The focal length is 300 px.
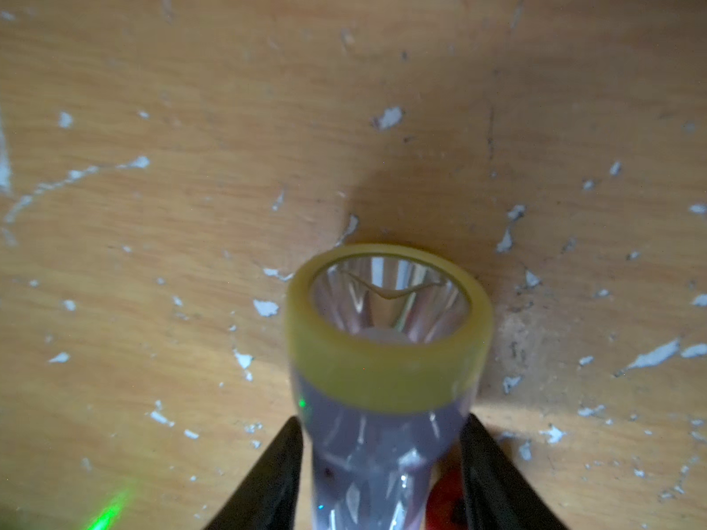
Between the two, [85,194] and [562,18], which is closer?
[562,18]

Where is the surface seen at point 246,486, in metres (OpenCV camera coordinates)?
(-0.025, 0.048, 0.071)

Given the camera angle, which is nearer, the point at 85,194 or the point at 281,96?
the point at 281,96

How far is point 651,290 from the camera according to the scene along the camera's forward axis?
0.078 metres

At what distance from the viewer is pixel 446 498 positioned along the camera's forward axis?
104 millimetres

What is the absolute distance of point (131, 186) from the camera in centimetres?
9.9

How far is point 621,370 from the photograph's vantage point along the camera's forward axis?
0.087 m

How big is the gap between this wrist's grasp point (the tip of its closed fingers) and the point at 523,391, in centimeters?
5.2

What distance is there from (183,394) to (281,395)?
1.76 inches

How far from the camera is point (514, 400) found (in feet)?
0.322

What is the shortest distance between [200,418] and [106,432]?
0.182 ft

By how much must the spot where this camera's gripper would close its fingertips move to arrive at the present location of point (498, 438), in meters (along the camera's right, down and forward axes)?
(0.047, 0.008, 0.010)

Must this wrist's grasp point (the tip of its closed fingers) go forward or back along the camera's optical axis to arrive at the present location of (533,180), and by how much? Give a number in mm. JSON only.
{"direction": "back", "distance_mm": 21}

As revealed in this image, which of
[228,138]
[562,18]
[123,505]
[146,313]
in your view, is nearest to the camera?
[562,18]

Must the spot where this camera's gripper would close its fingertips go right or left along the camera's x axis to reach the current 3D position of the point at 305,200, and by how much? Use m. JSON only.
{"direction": "left", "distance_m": 0.020}

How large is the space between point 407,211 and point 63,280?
13.2 cm

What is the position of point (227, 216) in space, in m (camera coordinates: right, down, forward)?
(-0.039, -0.014, 0.095)

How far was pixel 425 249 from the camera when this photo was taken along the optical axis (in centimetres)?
8.6

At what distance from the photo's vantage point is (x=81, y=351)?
132mm

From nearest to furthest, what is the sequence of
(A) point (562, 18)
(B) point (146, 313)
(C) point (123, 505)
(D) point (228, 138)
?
(A) point (562, 18) → (D) point (228, 138) → (B) point (146, 313) → (C) point (123, 505)

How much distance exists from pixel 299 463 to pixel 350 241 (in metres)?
0.067

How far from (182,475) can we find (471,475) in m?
0.141

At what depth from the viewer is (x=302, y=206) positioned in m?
0.089

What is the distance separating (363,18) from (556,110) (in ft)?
0.165

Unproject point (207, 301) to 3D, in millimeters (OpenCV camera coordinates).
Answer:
(-51, 12, 109)

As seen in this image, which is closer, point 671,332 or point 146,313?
point 671,332

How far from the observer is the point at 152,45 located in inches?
3.23
